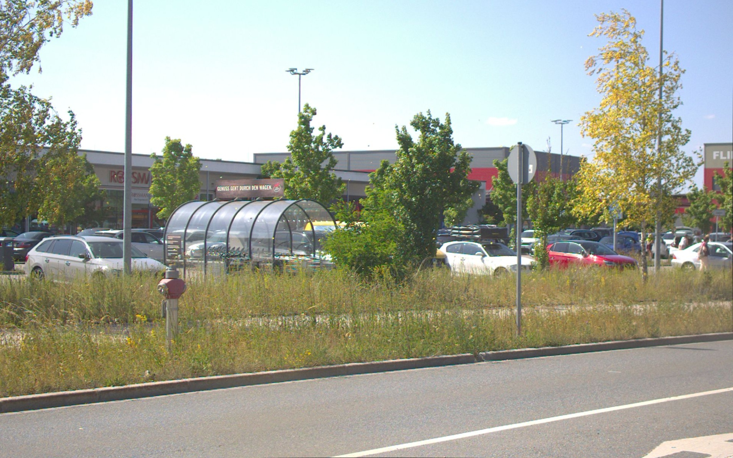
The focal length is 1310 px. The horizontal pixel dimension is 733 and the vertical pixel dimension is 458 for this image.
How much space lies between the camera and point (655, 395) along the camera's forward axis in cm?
1198

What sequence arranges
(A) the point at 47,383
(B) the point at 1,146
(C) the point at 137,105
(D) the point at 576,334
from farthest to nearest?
(C) the point at 137,105 > (B) the point at 1,146 > (D) the point at 576,334 > (A) the point at 47,383

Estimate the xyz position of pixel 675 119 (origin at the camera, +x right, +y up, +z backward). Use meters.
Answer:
(7.62, 2.54, -31.98)

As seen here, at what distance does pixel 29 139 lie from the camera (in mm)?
21021

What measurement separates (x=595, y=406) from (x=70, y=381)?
15.4 feet

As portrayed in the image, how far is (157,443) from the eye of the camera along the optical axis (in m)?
9.20

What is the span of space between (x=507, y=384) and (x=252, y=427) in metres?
3.71

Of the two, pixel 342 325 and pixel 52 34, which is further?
pixel 52 34

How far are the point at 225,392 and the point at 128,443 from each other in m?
2.93

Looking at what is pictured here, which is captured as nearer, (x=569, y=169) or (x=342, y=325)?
(x=342, y=325)

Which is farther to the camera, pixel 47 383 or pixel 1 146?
pixel 1 146

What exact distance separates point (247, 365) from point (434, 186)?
21930mm

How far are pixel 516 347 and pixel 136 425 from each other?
24.0ft

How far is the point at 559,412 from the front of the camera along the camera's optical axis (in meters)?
10.9

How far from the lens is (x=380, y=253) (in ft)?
82.3

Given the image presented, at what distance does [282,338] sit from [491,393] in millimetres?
3509

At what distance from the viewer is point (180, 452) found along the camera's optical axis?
873 centimetres

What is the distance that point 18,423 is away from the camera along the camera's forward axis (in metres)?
10.1

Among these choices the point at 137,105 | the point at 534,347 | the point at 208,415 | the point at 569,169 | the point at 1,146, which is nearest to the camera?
the point at 208,415

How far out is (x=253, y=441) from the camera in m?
9.29

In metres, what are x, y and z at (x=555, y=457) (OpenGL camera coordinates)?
(1.27, -1.53, -8.66)

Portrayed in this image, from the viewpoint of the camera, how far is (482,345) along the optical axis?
53.3ft

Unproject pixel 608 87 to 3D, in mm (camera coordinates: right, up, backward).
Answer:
(6002, 3346, -32085)
